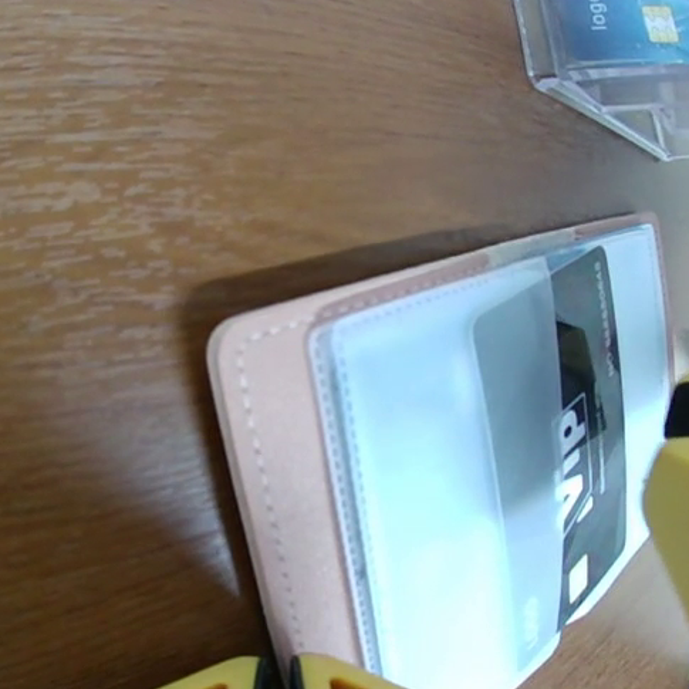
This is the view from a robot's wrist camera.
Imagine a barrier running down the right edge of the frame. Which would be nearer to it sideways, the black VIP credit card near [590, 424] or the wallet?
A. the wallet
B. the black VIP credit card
B.
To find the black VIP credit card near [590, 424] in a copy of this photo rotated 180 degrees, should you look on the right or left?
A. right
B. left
B.
